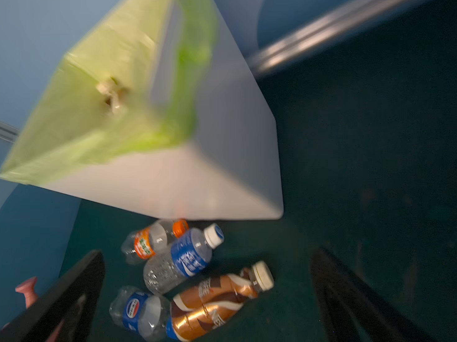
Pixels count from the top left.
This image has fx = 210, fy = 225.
[request] Relative to the gripper's fingertips, which is farther away, the orange cap seen at (181, 225) or the brown bottle seen at (202, 309)?
[reply] The orange cap
[request] gripper left or right of the blue-capped bottle seen at (185, 258)?
[reply] Right
[request] Does a 98 millimetres forward stroke of the gripper leave the fingertips short of the blue-capped bottle seen at (185, 258)? Answer yes or no.
[reply] Yes
